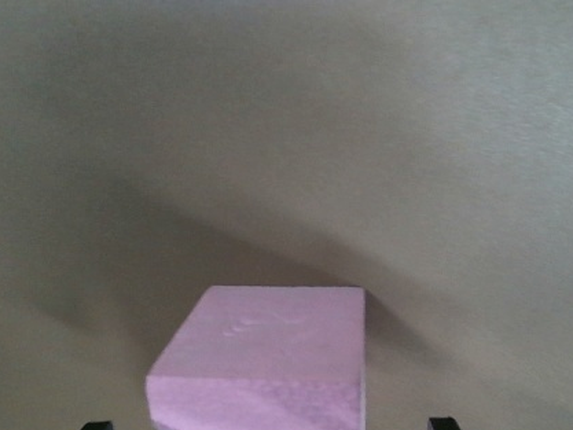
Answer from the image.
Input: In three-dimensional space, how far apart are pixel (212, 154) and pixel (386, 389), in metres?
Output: About 0.112 metres.
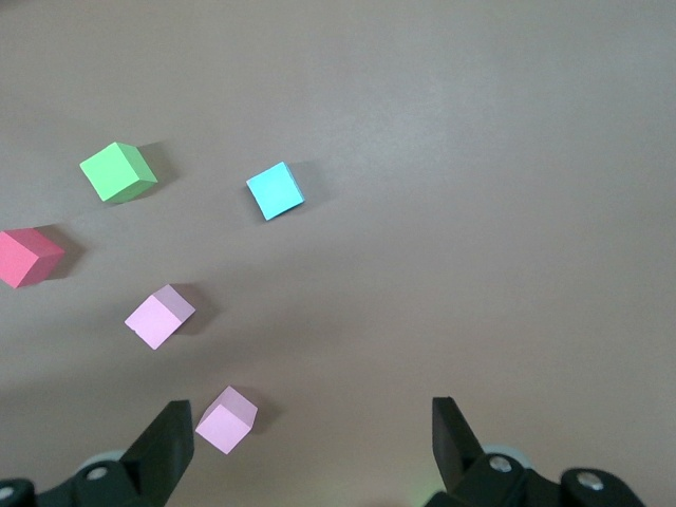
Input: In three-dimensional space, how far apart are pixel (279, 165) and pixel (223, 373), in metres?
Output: About 0.347 metres.
